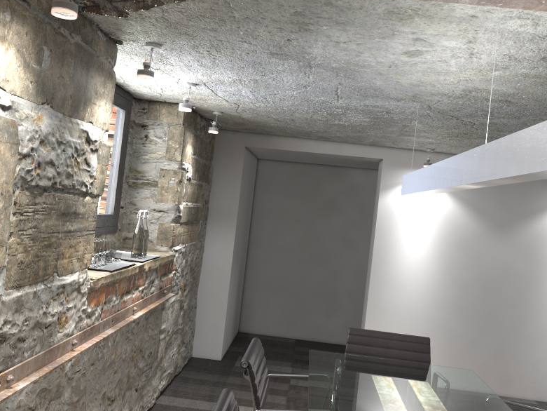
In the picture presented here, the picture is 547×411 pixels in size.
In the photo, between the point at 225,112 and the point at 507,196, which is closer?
the point at 225,112

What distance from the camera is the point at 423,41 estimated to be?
228 cm

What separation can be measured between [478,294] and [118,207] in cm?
335

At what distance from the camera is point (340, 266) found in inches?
280

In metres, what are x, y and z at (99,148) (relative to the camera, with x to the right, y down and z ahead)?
(-0.77, -0.25, 2.73)

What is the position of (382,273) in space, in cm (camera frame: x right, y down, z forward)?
(101, 62, 574)

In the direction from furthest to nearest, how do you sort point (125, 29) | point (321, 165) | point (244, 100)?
point (321, 165) → point (244, 100) → point (125, 29)

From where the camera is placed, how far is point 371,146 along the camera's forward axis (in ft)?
18.9

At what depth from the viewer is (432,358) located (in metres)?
5.71

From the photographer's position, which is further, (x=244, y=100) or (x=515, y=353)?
(x=515, y=353)

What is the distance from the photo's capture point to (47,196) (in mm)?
2290

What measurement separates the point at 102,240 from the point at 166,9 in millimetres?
1415

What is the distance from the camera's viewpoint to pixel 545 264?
5.65m

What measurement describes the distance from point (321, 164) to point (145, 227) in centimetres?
354

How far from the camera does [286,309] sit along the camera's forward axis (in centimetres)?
715

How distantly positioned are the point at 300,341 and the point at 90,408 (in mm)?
4206

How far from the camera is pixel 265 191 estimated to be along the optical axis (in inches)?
283

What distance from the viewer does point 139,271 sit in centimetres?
363

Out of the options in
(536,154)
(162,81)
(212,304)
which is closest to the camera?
(536,154)

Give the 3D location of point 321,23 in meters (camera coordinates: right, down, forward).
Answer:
(0.17, -0.64, 2.19)

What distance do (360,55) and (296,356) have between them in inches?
170

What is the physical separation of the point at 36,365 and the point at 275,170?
5066 mm

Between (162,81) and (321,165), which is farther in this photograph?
(321,165)
